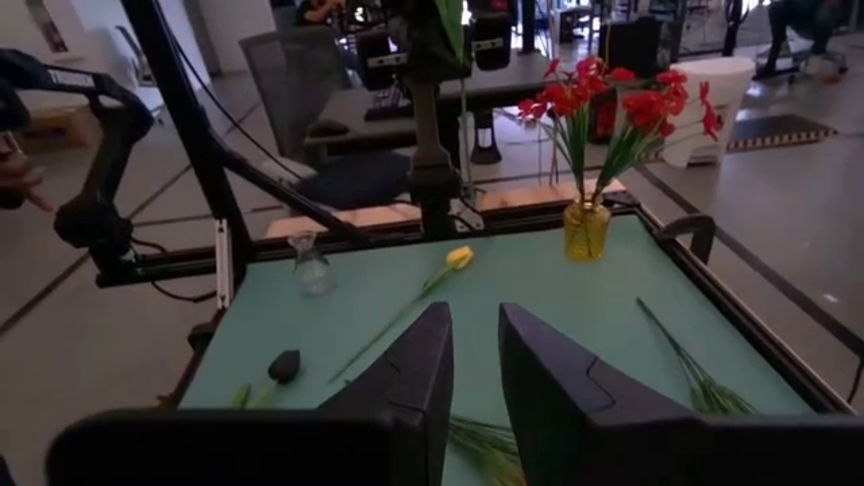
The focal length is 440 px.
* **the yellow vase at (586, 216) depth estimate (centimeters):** 69.2
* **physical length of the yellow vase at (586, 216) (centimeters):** 9.5
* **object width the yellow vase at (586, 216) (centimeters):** 6.4
